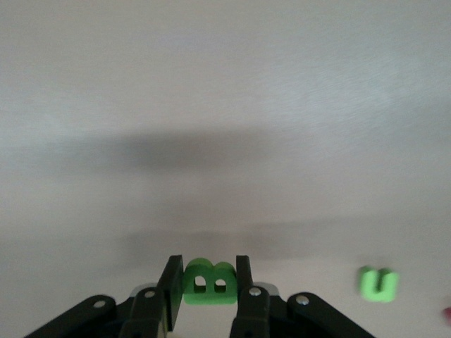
<question>Tell me if the green N-shaped letter at (378, 284) is wider than 2 inches.
[A] Yes
[B] No</question>
<answer>[B] No</answer>
